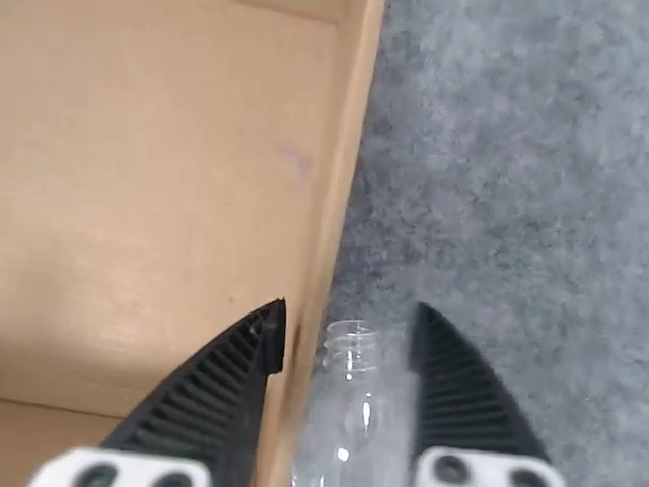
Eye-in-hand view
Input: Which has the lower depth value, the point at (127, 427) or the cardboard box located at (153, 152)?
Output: the point at (127, 427)
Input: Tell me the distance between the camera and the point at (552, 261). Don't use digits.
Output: eighteen centimetres
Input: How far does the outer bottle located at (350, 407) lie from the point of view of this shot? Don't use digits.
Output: eighteen centimetres
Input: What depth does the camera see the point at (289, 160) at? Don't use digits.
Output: eighteen centimetres
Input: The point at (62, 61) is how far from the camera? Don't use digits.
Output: eighteen centimetres
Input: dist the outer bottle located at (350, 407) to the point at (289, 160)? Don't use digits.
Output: ten centimetres
